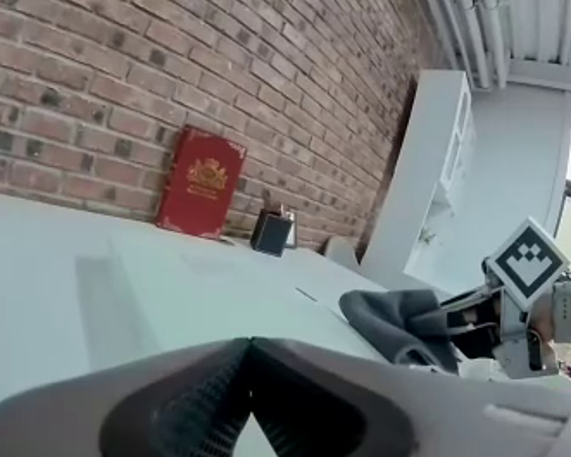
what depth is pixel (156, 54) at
Approximately 49.5 centimetres.
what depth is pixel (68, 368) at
Approximately 15.6 centimetres.
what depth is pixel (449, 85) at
Approximately 129.3 centimetres.
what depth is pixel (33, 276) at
Approximately 22.7 centimetres.
